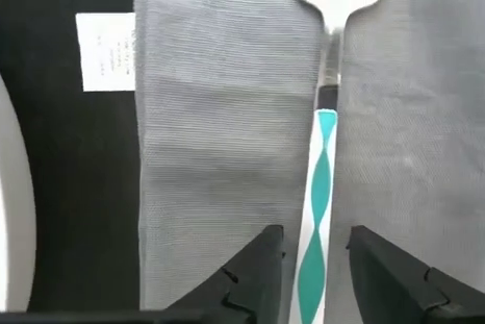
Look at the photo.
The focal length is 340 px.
**Question:** Would a gripper nudging the teal-handled fork @ x=317, y=208 straight to the image's vertical midline push it left or right?
**Answer:** left

**Question:** Is a small rightward camera yaw a good way to centre the teal-handled fork @ x=317, y=208?
**Answer:** yes

